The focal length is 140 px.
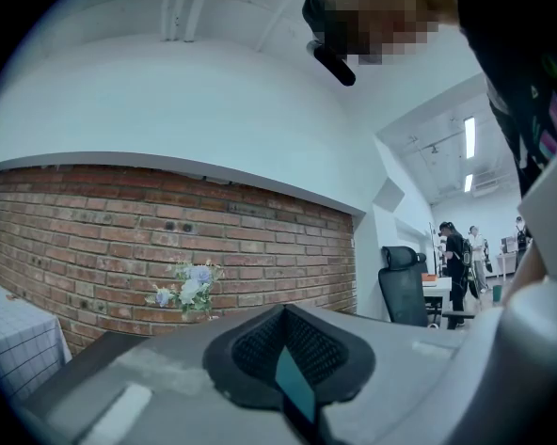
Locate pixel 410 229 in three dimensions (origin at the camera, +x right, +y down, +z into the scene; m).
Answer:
(1.737, 0.065, 1.461)

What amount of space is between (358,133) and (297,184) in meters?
0.915

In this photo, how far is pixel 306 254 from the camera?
0.739m

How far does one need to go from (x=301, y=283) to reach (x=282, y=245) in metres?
0.225

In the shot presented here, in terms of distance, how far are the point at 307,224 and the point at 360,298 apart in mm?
663

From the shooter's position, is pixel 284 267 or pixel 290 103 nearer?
pixel 284 267

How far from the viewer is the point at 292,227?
739 millimetres

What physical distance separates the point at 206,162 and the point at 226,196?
0.179 m

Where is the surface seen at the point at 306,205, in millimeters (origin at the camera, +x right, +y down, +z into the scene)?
(163, -101, 823)

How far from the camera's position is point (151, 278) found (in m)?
0.396

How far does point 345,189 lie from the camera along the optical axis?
2.760 ft

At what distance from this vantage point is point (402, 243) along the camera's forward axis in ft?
5.057

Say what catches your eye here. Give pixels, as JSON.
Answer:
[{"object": "brick wall", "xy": [117, 233]}]

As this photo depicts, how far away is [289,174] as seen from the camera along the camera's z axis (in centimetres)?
63.8

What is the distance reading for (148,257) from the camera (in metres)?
0.408

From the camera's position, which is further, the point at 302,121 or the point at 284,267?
the point at 302,121

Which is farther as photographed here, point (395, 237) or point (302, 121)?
point (395, 237)

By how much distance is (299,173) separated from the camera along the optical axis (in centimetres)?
67.2
